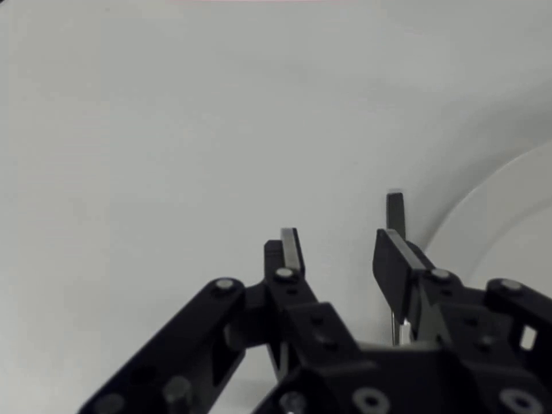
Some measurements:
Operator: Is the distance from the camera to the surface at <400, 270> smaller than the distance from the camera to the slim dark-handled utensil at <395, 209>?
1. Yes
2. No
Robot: 1
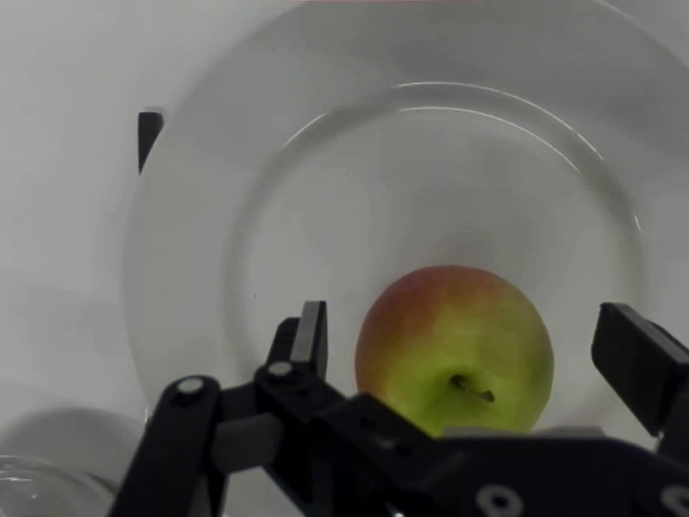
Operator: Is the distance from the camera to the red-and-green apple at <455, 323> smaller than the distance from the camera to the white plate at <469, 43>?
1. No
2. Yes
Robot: 2
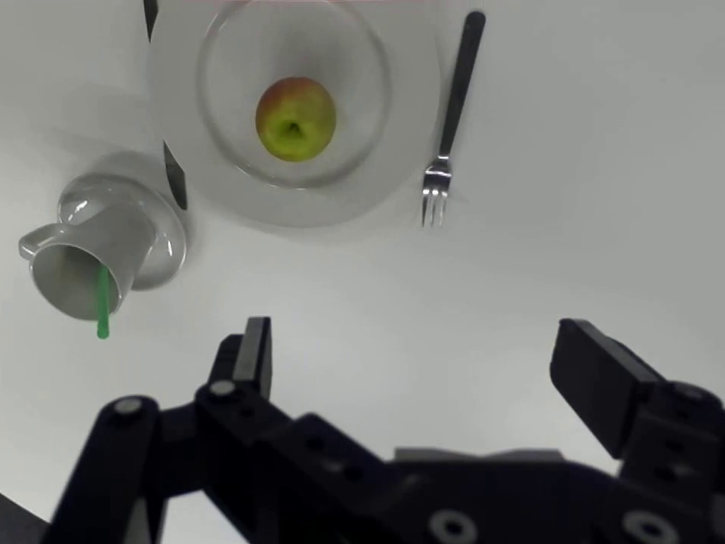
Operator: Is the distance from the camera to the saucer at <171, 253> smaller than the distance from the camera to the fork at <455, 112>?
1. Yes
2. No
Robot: 2
